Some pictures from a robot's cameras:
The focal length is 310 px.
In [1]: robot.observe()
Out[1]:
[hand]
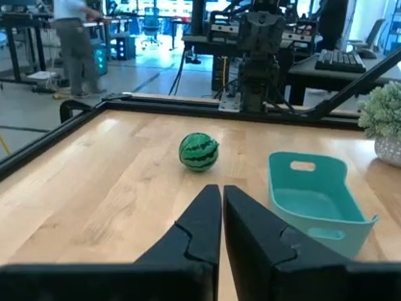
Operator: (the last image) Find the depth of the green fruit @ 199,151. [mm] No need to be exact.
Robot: 462
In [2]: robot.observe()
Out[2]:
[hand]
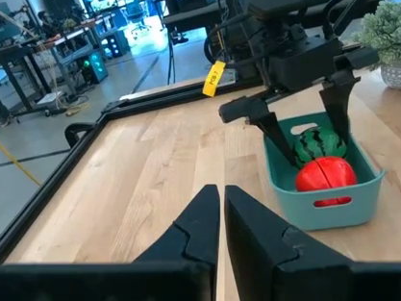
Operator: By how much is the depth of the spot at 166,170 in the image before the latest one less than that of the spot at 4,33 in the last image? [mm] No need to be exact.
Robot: 3124
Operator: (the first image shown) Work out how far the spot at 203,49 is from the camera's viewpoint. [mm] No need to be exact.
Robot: 1178
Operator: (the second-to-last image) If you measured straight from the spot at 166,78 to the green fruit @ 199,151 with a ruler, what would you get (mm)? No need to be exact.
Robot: 3967
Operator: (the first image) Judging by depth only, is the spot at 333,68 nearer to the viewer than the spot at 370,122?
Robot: no
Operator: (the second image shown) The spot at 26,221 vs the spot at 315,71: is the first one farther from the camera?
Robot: yes
